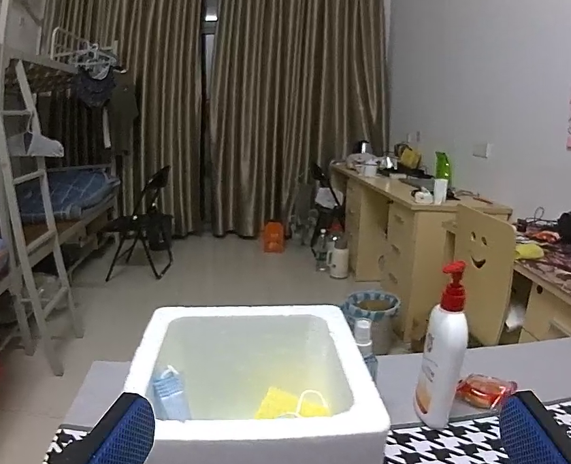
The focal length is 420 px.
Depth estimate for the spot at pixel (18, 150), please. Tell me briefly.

It's 1.72 m away.

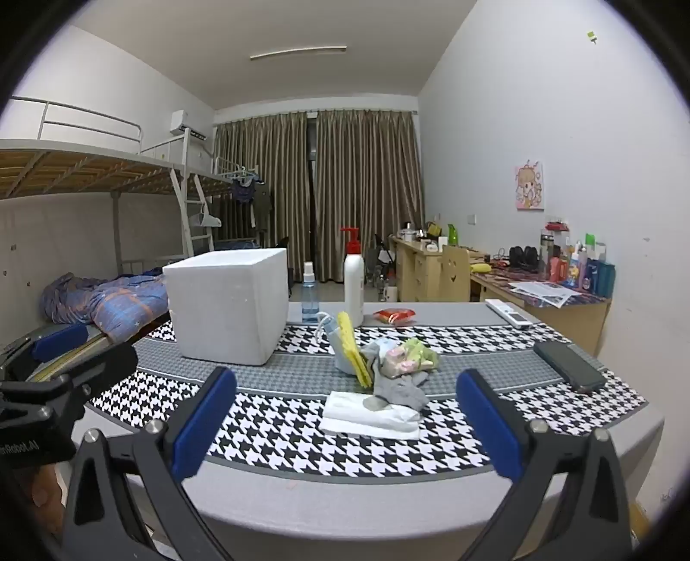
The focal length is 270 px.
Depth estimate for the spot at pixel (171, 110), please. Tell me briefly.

It's 2.32 m away.

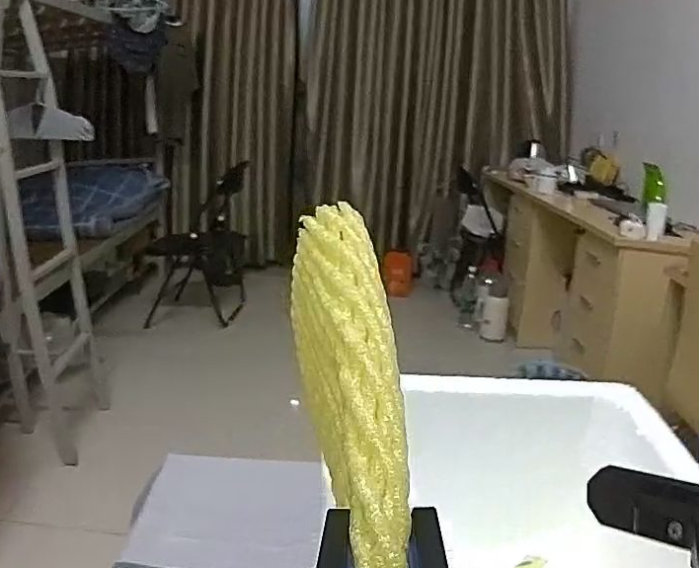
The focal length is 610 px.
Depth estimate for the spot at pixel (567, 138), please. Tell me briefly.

It's 3.69 m away.

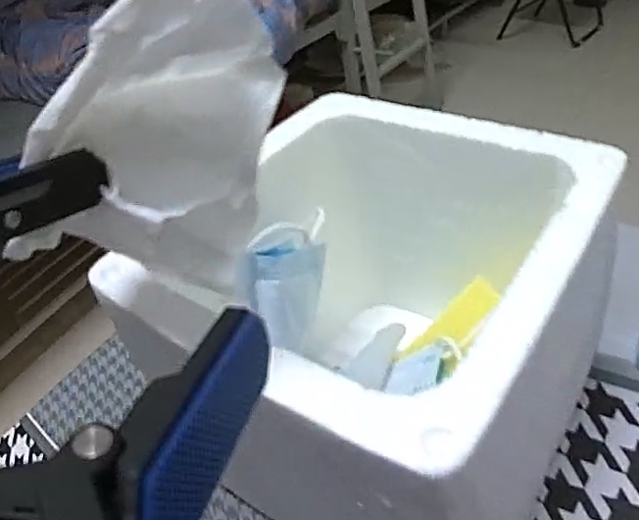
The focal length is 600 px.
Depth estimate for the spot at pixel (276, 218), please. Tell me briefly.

It's 0.31 m away.

